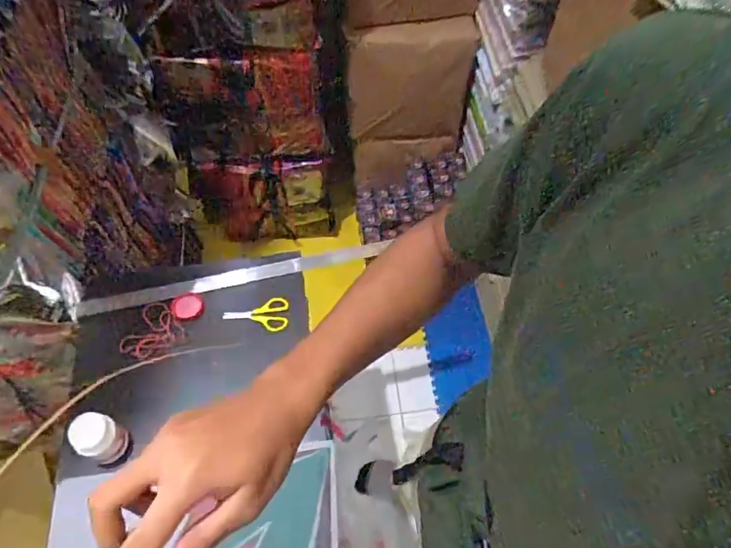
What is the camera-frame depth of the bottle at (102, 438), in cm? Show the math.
Edge pixels: (69, 424), (126, 451)
True size across the line of sight ≈ 9.5 cm
Size in pixels = sqrt((126 - 69)^2 + (451 - 424)^2) = 63 px
Focal length ≈ 510 px
Distance from the camera = focal length * true size / size in pixels = 510 * 9.5 / 63 = 76.9 cm
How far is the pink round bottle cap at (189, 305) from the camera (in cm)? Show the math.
Edge pixels: (170, 307), (203, 307)
True size across the line of sight ≈ 6.0 cm
Size in pixels = 203 - 170 = 33 px
Distance from the camera = focal length * true size / size in pixels = 510 * 6.0 / 33 = 92.7 cm
